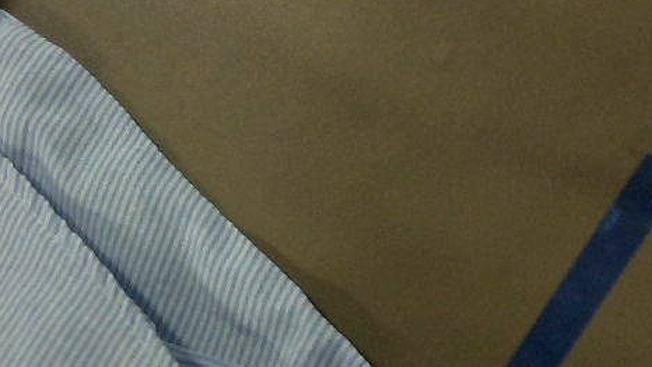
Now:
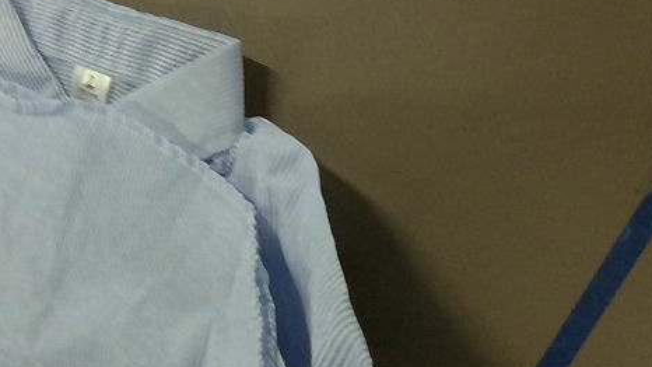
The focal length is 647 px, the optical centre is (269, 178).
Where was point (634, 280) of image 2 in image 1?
[624, 294]
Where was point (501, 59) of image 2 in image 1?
out of view
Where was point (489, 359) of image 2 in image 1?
out of view
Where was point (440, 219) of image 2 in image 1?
[327, 190]
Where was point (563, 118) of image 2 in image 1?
[519, 36]
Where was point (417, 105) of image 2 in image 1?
[303, 17]
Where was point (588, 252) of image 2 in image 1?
[552, 247]
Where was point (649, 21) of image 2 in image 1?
out of view
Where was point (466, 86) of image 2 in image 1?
out of view
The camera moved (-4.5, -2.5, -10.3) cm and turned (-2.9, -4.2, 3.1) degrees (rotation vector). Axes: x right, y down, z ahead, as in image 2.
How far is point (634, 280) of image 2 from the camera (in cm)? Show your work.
Match in image 1: (624, 294)
Lens distortion: small
Without the rotation = (624, 294) rotated by (2.9, 4.2, -3.1) degrees = (691, 244)
Disparity in x = 691 - 634 = 57 px
Pixels from centre = 691 - 269 = 422 px
Depth = (focal length * move right - pixels from centre * move ahead) / disparity = (647 * (-4.5) - 422 * (-10.3)) / 57 = (-2911.5 - (-4346.6)) / 57 = 1435.1 / 57 = 25.2 cm
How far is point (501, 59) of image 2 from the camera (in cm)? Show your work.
Match in image 1: out of view, so can't triangulate
Depth by eye: about 27.5 cm
